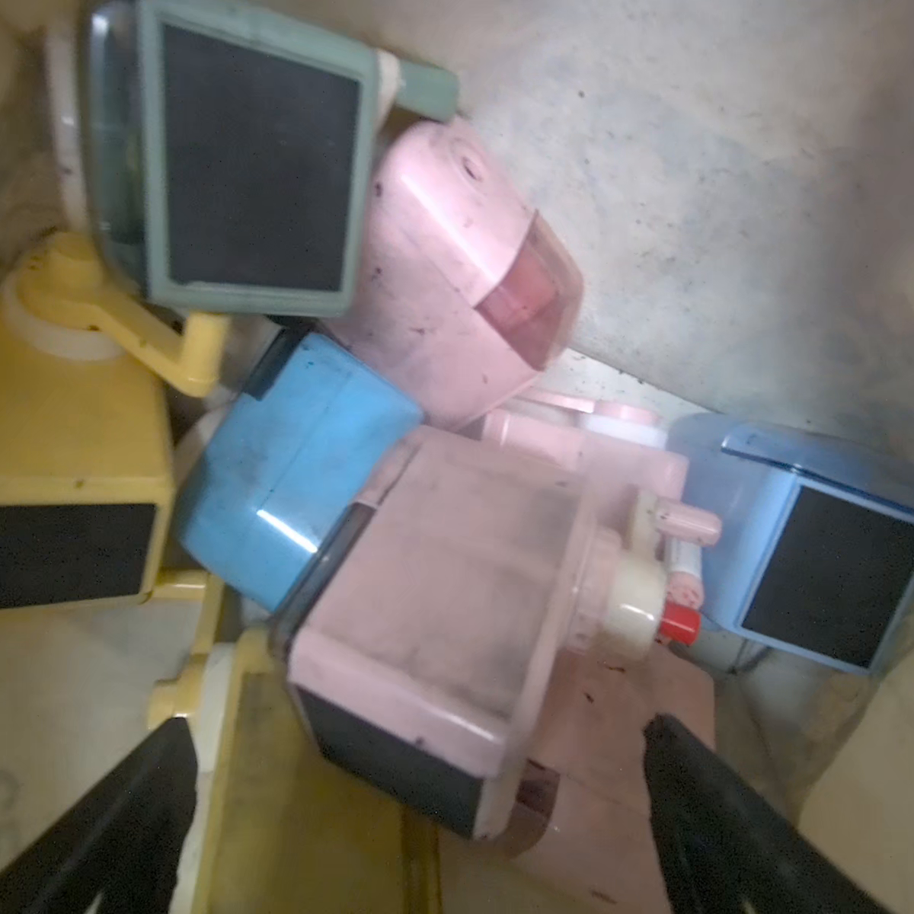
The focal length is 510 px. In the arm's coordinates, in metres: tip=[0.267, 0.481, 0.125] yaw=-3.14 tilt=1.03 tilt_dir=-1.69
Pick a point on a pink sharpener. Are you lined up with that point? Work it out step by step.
Pink sharpener: pixel (425, 634)
Where the gripper would land if lowered straight down: (418, 748)
Error right in the picture ≈ 0.001 m
Error up in the picture ≈ 0.020 m
Picture right, in the arm's axes = (cos(yaw), sin(yaw)) = (cos(-3.14), sin(-3.14)) = (-1.000, -0.002)
Picture up, in the arm's axes = (-sin(yaw), cos(yaw)) = (0.002, -1.000)
Move = error right * picture right + error up * picture up = 0.001 * (-1.000, -0.002) + 0.020 * (0.002, -1.000) = (-0.001, -0.020) m
New position = tip + move = (0.267, 0.481) + (-0.001, -0.020) = (0.266, 0.461) m
Length of the move = sqrt((-0.001)^2 + (-0.020)^2) = 0.02002 m
Lined up (within 0.02 m)? 0.02002 >= 0.02, so no
